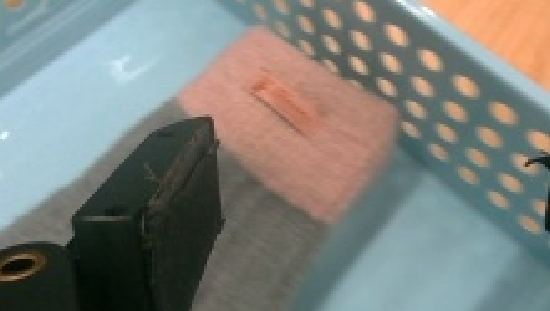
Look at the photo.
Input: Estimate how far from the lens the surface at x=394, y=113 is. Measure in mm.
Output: Maybe 204 mm.
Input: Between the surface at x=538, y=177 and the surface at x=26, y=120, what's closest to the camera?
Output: Going with the surface at x=538, y=177.
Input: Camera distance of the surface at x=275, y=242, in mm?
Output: Somewhere near 200 mm.
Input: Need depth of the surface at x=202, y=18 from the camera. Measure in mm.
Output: Estimated at 284 mm.
